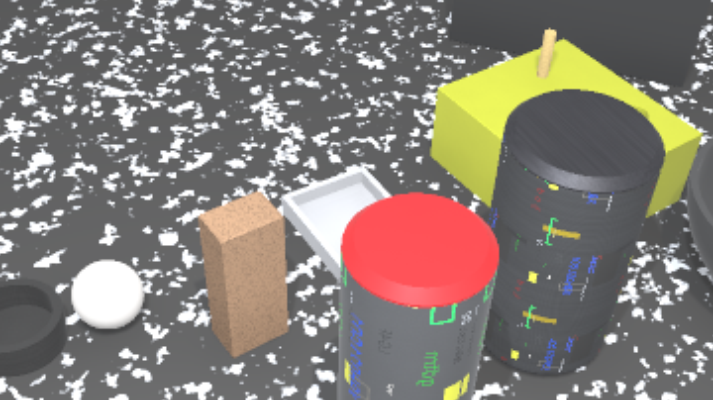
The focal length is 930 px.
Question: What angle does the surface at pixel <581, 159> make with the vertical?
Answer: around 90 degrees

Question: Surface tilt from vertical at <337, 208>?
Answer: around 90 degrees

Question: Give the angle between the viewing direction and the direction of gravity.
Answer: around 48 degrees

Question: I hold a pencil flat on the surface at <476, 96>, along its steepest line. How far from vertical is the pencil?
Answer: around 90 degrees

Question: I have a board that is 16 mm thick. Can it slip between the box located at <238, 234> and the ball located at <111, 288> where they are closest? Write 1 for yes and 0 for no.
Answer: 1

